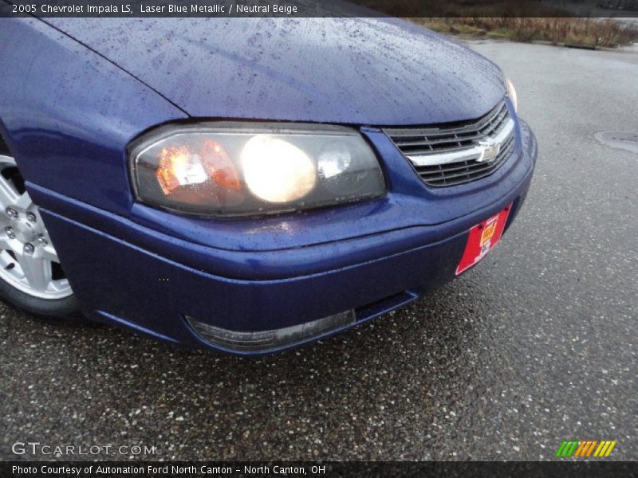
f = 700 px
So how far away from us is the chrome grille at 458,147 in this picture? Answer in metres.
approx. 1.63 meters
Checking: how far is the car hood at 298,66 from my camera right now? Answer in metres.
approx. 1.53 meters
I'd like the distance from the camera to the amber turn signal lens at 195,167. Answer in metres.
approx. 1.36 meters
